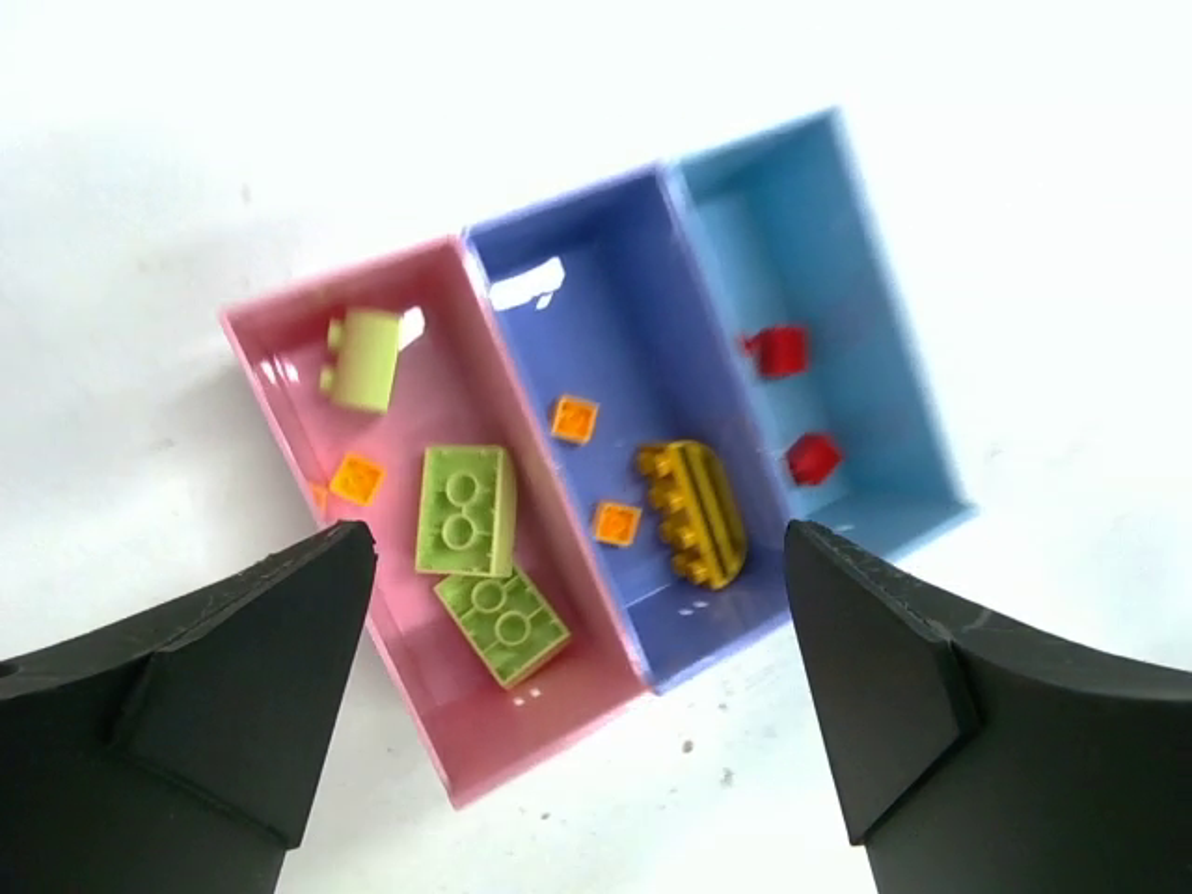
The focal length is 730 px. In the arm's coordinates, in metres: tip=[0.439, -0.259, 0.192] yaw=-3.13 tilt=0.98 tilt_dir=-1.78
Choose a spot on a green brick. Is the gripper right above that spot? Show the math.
Green brick: at (470, 488)
Spot straight below the gripper: (483, 519)
Error right in the image ≈ -0.004 m
Error up in the image ≈ 0.011 m
Image right, in the arm's axes = (cos(yaw), sin(yaw)) = (cos(-3.13), sin(-3.13)) = (-1.000, -0.012)
Image up, in the arm's axes = (-sin(yaw), cos(yaw)) = (0.012, -1.000)
Move = error right × image right + error up × image up = -0.004 × (-1.000, -0.012) + 0.011 × (0.012, -1.000) = (0.004, -0.011) m
Goal = tip + move = (0.439, -0.259) + (0.004, -0.011) = (0.443, -0.270) m
Distance to move = √(0.004² + (-0.011)²) = 0.012 m
Lined up (within 0.02 m)? 0.012 < 0.02, so yes
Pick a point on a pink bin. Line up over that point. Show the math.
Pink bin: at (457, 392)
Spot straight below the gripper: (483, 519)
Error right in the image ≈ -0.007 m
Error up in the image ≈ 0.050 m
Image right, in the arm's axes = (cos(yaw), sin(yaw)) = (cos(-3.13), sin(-3.13)) = (-1.000, -0.012)
Image up, in the arm's axes = (-sin(yaw), cos(yaw)) = (0.012, -1.000)
Move = error right × image right + error up × image up = -0.007 × (-1.000, -0.012) + 0.050 × (0.012, -1.000) = (0.008, -0.050) m
Goal = tip + move = (0.439, -0.259) + (0.008, -0.050) = (0.447, -0.309) m
Distance to move = √(0.008² + (-0.050)²) = 0.051 m
Lined up to begin with (within 0.02 m)? 0.051 ≥ 0.02, so no
